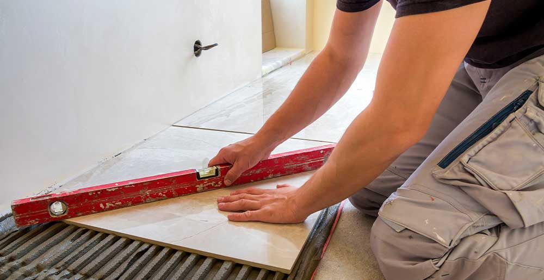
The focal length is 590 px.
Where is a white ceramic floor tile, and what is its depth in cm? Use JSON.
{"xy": [196, 209], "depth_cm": 128.0}
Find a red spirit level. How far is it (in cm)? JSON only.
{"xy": [159, 187], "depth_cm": 130.0}
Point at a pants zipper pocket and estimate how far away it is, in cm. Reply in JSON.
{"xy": [484, 129], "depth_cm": 100.7}
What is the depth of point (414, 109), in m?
0.919
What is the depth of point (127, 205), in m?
1.284
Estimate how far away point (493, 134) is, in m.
0.994
